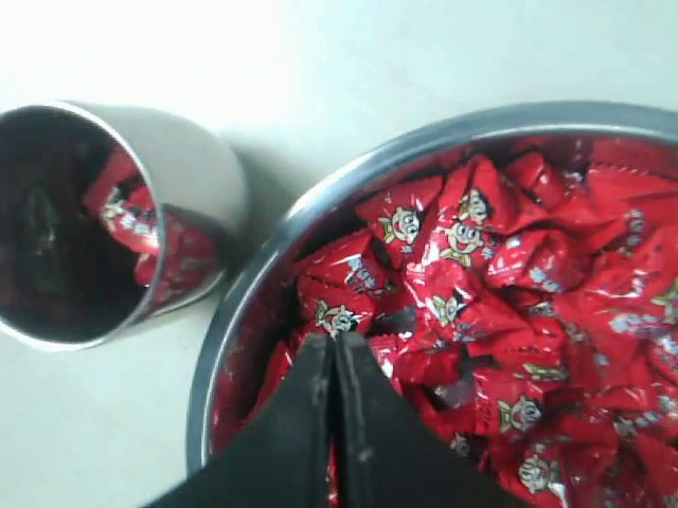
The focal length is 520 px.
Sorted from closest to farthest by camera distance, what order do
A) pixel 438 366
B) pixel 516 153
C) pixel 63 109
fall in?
pixel 63 109
pixel 516 153
pixel 438 366

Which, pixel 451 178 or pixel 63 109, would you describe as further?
pixel 451 178

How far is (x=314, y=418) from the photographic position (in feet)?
0.265

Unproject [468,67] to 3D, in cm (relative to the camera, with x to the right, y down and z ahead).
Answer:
(4.6, -5.8, 18.3)

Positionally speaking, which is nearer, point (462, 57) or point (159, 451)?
point (462, 57)

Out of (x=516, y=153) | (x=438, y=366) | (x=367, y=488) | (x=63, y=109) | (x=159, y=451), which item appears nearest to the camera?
(x=367, y=488)

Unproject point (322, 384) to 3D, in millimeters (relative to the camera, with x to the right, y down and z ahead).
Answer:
(-3, 27, 91)

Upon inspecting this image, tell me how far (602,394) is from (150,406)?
178 millimetres

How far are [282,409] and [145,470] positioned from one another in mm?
183

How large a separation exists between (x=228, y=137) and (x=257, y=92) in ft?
0.069

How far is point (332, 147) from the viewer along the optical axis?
0.646 feet

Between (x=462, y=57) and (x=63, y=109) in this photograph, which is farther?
(x=462, y=57)

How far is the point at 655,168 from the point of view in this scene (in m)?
0.149

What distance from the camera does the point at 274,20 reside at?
195 mm

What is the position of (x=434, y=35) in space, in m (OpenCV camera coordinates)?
(0.034, -0.069, 0.183)

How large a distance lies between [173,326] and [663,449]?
18.2 cm

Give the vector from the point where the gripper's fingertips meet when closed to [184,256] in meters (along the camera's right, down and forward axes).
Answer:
(-0.042, -0.025, 0.024)

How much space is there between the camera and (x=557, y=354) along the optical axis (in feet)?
0.513

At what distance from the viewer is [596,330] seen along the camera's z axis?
0.163 metres

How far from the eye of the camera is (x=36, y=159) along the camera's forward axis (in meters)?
0.161

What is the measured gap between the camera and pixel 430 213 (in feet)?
0.563

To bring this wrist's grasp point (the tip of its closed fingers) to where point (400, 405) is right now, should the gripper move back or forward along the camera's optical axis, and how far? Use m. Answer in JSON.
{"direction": "back", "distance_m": 0.035}

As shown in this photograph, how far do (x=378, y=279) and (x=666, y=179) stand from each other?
3.59 inches

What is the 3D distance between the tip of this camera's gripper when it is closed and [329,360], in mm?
21

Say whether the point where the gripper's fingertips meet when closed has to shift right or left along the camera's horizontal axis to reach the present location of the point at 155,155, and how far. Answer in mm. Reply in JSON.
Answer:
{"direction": "left", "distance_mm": 47}

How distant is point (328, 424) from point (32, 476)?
0.228m

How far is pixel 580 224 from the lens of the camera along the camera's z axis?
0.161 m
